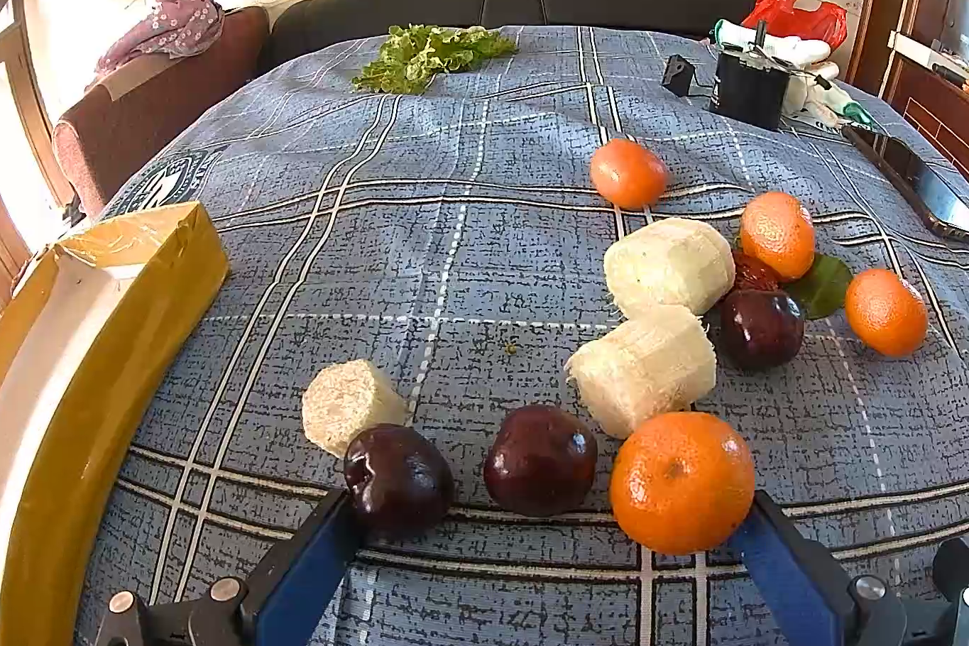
- Which side of the photo is the tangerine at (682, 483) not on, right or left? Return JSON.
- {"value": "left"}
- Which way should the tangerine at (682, 483) slide to reach the nearer side edge of the photo, right or left? Return JSON.
- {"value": "right"}
